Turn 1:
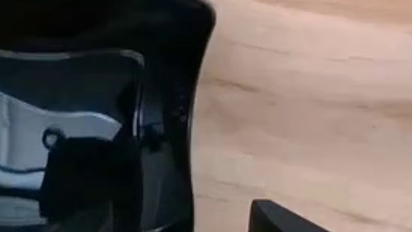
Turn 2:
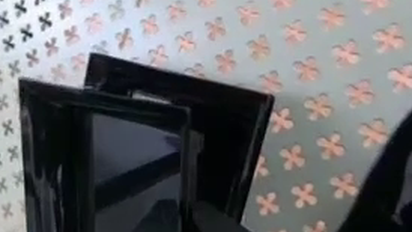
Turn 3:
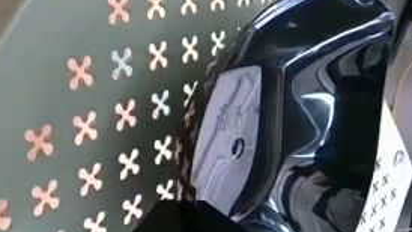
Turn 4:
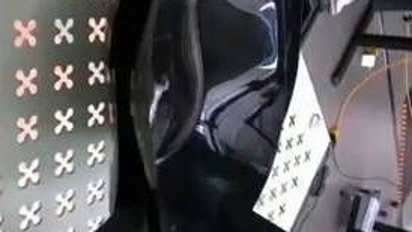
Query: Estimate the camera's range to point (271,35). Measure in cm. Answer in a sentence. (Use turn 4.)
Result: I'd estimate 13.2 centimeters.
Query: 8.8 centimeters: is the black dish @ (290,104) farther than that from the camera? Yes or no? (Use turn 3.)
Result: Yes
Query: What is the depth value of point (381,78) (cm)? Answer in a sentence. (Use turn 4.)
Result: It's roughly 371.1 centimeters from the lens.
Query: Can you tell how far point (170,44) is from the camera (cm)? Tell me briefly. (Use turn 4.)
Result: 10.9 centimeters.
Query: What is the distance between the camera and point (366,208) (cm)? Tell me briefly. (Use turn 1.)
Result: Roughly 14.7 centimeters.
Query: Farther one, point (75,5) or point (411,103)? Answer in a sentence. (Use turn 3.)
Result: My answer is point (411,103).
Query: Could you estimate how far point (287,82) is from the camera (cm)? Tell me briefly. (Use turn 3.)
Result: Estimated at 12.8 centimeters.
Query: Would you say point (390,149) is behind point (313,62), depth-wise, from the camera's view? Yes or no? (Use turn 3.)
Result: Yes
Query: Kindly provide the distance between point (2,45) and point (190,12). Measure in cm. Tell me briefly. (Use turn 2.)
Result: Somewhere around 9.2 centimeters.
